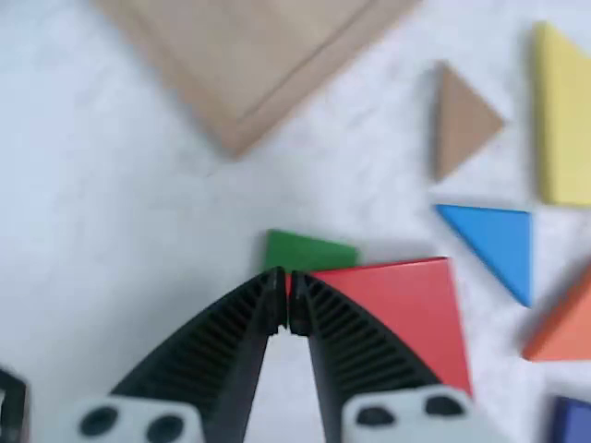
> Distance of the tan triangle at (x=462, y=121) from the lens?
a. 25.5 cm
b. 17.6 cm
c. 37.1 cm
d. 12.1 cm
b.
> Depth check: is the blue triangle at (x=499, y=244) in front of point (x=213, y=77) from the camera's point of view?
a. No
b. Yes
b.
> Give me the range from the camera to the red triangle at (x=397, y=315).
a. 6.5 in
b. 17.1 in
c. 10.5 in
a.
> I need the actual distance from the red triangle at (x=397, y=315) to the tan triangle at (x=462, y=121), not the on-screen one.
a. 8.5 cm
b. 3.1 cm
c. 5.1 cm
a.
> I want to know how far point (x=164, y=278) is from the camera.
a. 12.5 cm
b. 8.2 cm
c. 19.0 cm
c.
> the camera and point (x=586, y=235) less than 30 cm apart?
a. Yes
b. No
a.
